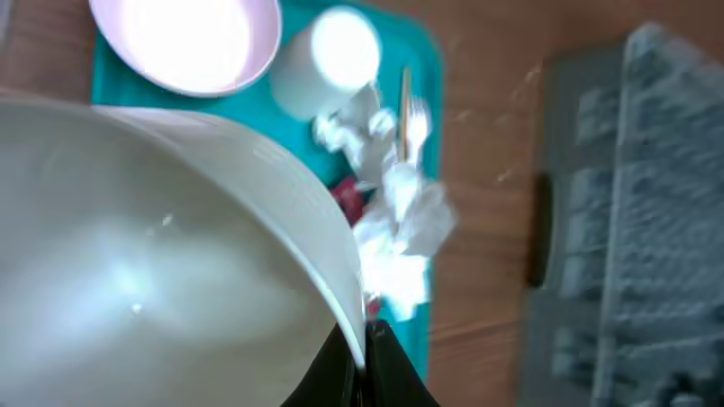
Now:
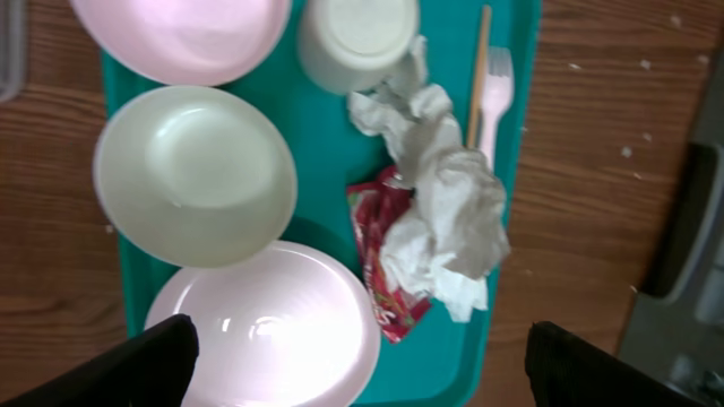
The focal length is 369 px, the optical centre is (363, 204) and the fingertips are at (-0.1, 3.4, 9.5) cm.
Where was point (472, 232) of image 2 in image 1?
[423, 217]
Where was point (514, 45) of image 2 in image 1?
[426, 95]
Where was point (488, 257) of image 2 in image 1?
[437, 234]
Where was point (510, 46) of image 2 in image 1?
[424, 95]
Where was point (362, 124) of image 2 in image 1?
[328, 141]
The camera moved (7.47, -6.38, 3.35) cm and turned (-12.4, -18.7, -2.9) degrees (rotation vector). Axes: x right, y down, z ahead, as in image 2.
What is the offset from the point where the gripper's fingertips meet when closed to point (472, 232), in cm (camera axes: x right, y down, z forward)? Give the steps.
Same point in image 1: (423, 217)
Lens distortion: small
Corrected for the turn = (423, 217) rotated by (12.4, 18.7, 2.9) degrees = (563, 139)
Shift in y = 139 - 232 = -93 px
Pixels from centre = 139 - 204 = -65 px
Depth = (focal length * move down - pixels from centre * move ahead) / shift = (369 * (-6.38) - (-65) * 3.35) / (-93) = (-2354.22 - (-217.75)) / (-93) = -2136.47 / (-93) = 23.0 cm
Right of the camera = (x - centre x) * depth / focal length = (472 - 363) * 23.0 / 369 = 6.8 cm
Down from the camera = (y - centre y) * depth / focal length = (232 - 204) * 23.0 / 369 = 1.7 cm
Offset = (right, down, depth) - fingertips = (6.8, 1.7, 23.0) - (-0.1, 3.4, 9.5) = (6.9, -1.7, 13.5) cm
Between the fingers? no
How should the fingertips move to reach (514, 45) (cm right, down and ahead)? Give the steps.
Same point in image 1: (426, 95)
Lens distortion: small
Corrected for the turn = (426, 95) rotated by (12.4, 18.7, 2.9) degrees = (587, -14)
Shift in x = 587 - 514 = 73 px
Pixels from centre = 587 - 363 = 224 px
Depth = (focal length * move right - pixels from centre * move ahead) / shift = (369 * 7.47 - 224 * 3.35) / 73 = (2756.43 - 750.4) / 73 = 2006.03 / 73 = 27.5 cm
Right of the camera: about 11.3 cm
Down from the camera: about -12.0 cm
Offset = (right, down, depth) - fingertips = (11.3, -12.0, 27.5) - (-0.1, 3.4, 9.5) = (11.4, -15.4, 18.0) cm
Between the fingers? no
